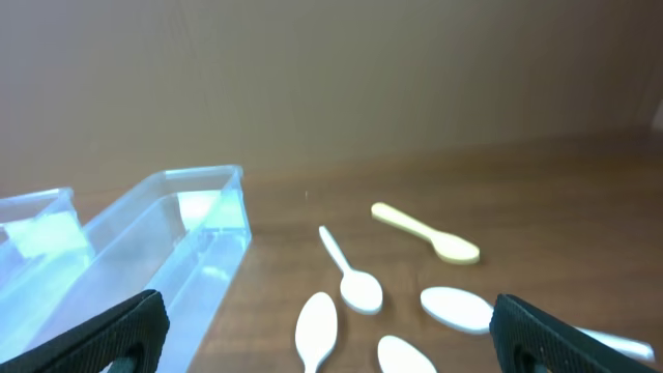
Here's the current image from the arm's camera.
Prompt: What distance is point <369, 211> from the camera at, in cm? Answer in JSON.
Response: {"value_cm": 46.8}

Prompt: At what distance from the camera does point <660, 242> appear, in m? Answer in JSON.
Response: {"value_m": 0.343}

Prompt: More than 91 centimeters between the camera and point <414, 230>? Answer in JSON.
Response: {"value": false}

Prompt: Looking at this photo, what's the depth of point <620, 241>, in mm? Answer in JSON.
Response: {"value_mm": 352}

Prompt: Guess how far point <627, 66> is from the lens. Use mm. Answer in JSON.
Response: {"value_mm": 544}

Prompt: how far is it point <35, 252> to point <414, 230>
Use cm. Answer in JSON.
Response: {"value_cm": 51.3}

